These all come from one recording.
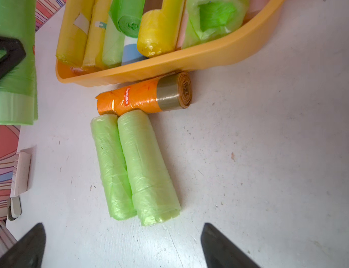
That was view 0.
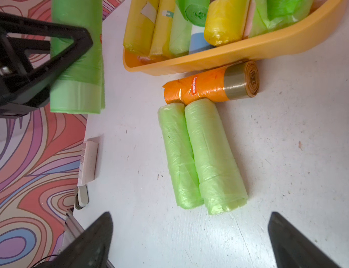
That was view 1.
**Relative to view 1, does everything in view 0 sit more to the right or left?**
Left.

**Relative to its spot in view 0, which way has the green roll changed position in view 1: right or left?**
Right.

